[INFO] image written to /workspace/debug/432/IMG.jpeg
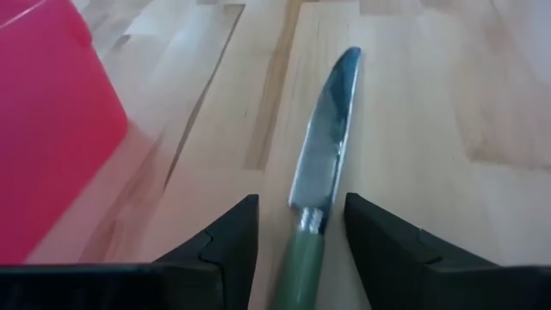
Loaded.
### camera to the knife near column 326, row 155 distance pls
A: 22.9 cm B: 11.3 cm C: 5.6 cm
B

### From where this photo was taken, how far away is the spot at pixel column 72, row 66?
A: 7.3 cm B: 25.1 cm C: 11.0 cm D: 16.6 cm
C

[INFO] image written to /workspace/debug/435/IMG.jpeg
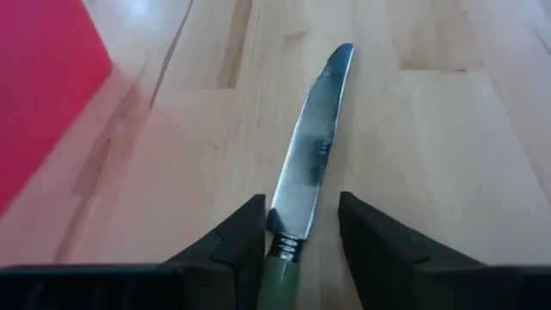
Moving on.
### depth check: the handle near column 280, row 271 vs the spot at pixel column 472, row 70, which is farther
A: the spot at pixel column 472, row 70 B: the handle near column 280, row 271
A

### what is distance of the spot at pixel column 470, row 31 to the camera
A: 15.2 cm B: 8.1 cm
A

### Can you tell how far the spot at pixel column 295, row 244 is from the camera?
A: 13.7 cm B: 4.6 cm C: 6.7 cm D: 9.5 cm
D

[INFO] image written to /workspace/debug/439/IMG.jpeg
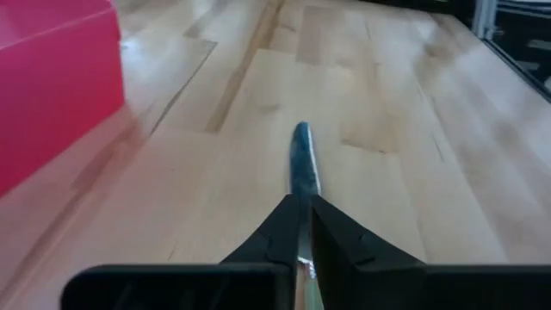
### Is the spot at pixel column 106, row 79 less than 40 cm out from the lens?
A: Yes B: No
A

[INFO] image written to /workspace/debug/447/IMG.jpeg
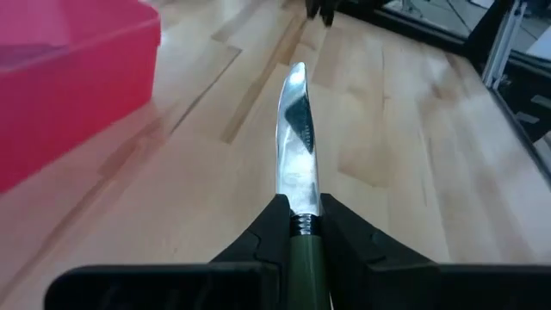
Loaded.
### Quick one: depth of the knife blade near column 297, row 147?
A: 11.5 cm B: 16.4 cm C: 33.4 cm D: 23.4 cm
A

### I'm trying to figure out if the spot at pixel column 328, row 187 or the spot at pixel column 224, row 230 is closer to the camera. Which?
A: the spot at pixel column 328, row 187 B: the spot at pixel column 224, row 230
B

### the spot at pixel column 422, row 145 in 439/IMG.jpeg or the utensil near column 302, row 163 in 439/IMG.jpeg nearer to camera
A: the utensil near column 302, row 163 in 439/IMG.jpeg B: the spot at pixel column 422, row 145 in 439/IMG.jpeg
A

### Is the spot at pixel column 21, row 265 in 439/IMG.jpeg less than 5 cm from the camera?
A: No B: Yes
A

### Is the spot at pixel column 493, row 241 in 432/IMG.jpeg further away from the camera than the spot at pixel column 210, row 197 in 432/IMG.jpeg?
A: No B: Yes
A

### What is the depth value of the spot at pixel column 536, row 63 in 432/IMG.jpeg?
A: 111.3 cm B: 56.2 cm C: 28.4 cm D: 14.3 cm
D

